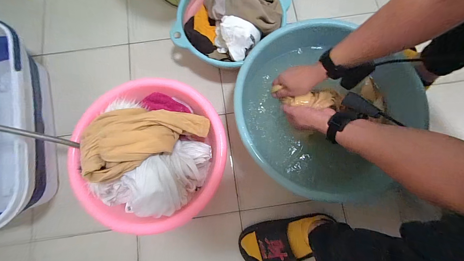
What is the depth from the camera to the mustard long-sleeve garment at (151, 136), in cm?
47.9
